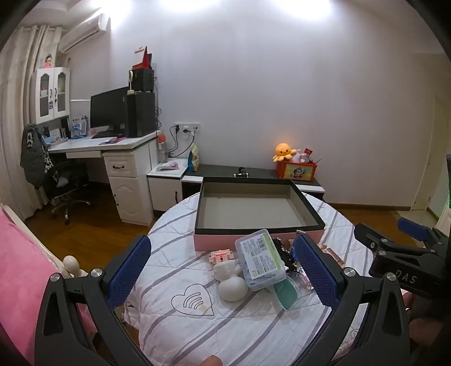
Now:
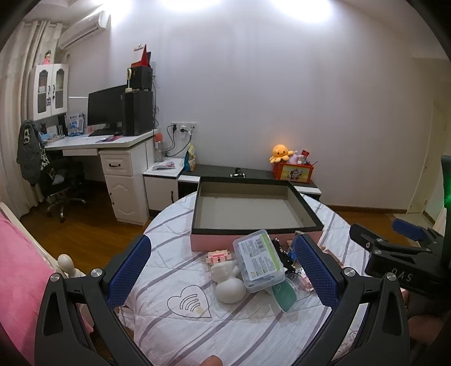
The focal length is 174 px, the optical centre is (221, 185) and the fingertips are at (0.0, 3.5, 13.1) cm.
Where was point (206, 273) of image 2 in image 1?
[209, 272]
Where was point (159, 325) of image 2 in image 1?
[164, 323]
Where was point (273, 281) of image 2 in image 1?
[274, 279]
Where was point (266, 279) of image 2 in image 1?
[267, 278]
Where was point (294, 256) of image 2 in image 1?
[295, 255]
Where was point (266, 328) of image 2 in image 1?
[268, 325]
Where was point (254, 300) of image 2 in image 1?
[256, 298]
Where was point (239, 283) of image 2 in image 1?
[241, 282]
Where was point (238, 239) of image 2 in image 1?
[240, 239]
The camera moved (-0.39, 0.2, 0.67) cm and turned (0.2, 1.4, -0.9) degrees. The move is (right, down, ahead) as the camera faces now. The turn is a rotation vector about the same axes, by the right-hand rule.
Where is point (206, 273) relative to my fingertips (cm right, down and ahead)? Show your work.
In image 1: (209, 272)
Lens distortion: small
With the camera's turn undone = (209, 272) rotated by (-0.2, -1.4, 0.9) degrees = (203, 273)
Disparity in x = 203 − 206 = -3 px, too small to triangulate
Estimated depth ≈ 27.4 cm
Right of the camera ≈ -2.6 cm
Down from the camera ≈ 15.4 cm
From the fingertips = (right, down, depth) − fingertips = (-2.6, 15.4, 27.4) − (0.0, 3.5, 13.1) = (-2.6, 11.9, 14.3) cm
Would the fingertips close on that exact spot? no
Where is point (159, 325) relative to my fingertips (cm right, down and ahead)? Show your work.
In image 1: (164, 323)
Lens distortion: too large to triangulate
Estimated depth ≈ 17.6 cm
Right of the camera ≈ -8.8 cm
Down from the camera ≈ 20.1 cm
From the fingertips = (right, down, depth) − fingertips = (-8.8, 20.1, 17.6) − (0.0, 3.5, 13.1) = (-8.8, 16.6, 4.5) cm
Would the fingertips close on that exact spot? no
